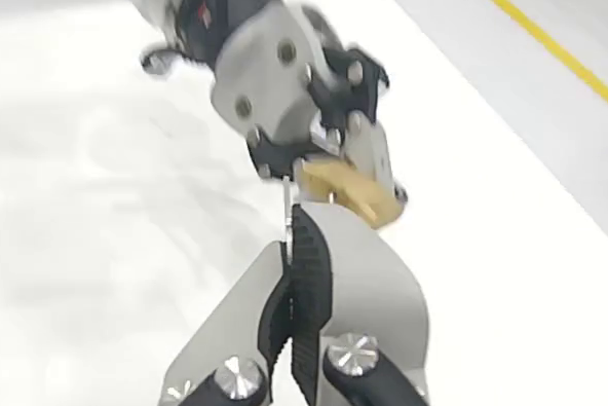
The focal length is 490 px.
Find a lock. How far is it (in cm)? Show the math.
Location: (353, 189)
Endpoints: (299, 166), (401, 215)
Size in the image = √((401 − 299)² + (215 − 166)²) = 113 px
Actual size ≈ 5.7 cm
Distance = focal length × actual size ÷ size in the image = 490 × 5.7 ÷ 113 = 24.7 cm
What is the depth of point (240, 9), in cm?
26.5
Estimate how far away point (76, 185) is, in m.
0.412
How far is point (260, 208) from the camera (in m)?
0.417
